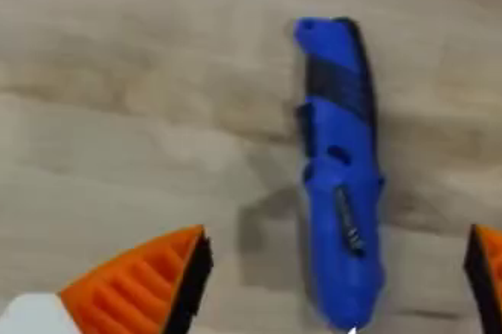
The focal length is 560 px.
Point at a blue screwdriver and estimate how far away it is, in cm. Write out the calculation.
Location: (341, 185)
Endpoints: (302, 185), (381, 179)
Apparent size = √((381 - 302)² + (185 - 179)²) = 79 px
Real size ≈ 5.4 cm
Distance from the camera = focal length · real size / apparent size = 560 · 5.4 / 79 = 38.3 cm
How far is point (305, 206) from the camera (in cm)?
40.5
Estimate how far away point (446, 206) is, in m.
0.416
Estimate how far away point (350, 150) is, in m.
0.368
